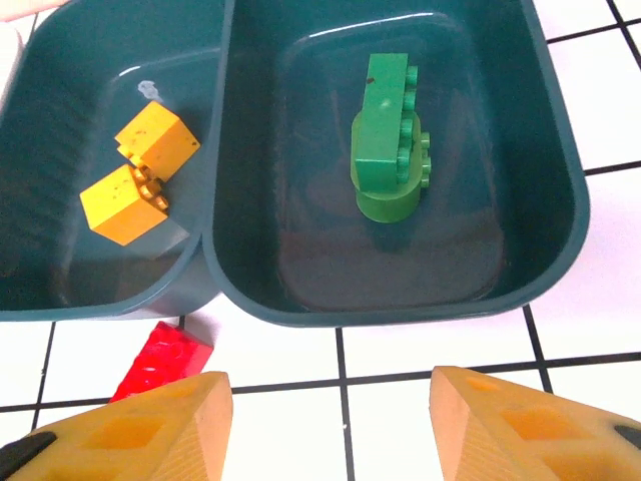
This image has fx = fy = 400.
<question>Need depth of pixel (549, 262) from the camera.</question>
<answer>~15.3 cm</answer>
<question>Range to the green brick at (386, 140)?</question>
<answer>~18.2 cm</answer>
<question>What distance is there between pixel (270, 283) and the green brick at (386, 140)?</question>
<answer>~10.2 cm</answer>
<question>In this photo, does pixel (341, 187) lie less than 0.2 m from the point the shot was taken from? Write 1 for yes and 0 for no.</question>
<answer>0</answer>
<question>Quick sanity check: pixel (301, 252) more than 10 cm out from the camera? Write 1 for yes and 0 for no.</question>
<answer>1</answer>
